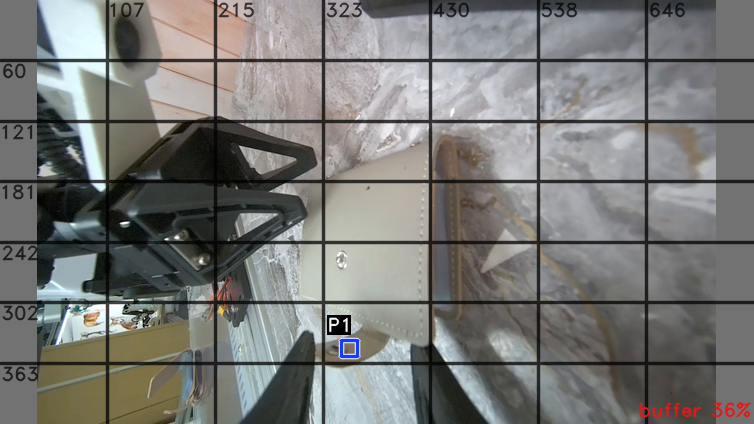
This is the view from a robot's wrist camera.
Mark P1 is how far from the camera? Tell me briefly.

Looks like 11.4 cm.

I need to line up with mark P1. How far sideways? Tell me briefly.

Maybe 0.4 cm left.

